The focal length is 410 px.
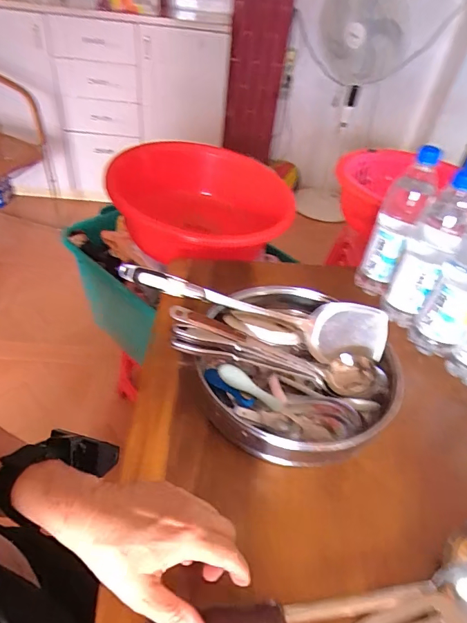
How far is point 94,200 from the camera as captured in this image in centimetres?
227.9

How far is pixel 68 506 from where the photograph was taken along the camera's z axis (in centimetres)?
30.0

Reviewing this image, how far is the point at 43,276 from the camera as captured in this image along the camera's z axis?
1.72 meters

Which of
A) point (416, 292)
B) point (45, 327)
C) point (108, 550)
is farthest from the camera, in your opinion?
point (45, 327)

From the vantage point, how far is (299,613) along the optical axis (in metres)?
0.34

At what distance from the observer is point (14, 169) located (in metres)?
1.95

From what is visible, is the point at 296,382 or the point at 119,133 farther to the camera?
the point at 119,133

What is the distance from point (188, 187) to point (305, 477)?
0.79m

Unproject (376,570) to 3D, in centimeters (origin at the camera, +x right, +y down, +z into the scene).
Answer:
(13.9, 25.2, 39.6)

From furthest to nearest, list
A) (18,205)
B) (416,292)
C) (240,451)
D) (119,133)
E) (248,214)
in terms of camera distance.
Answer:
(18,205) > (119,133) > (248,214) > (416,292) > (240,451)

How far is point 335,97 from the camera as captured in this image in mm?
2231

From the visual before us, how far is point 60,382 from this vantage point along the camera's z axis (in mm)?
1454

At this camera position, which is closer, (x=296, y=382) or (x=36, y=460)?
(x=36, y=460)

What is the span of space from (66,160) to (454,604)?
241.2 centimetres

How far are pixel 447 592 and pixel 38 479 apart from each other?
1.162 feet

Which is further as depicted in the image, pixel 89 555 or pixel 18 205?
pixel 18 205

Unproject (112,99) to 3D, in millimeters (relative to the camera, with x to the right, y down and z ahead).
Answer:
(-596, -1049, 2016)

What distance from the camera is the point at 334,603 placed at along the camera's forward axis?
1.152ft

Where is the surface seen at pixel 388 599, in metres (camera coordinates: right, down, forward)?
(0.136, 0.252, 0.357)

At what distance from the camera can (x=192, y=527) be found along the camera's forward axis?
304 mm

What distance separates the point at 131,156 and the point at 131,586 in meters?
0.89

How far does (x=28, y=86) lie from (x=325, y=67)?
60.40 inches

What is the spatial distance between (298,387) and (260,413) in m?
0.08
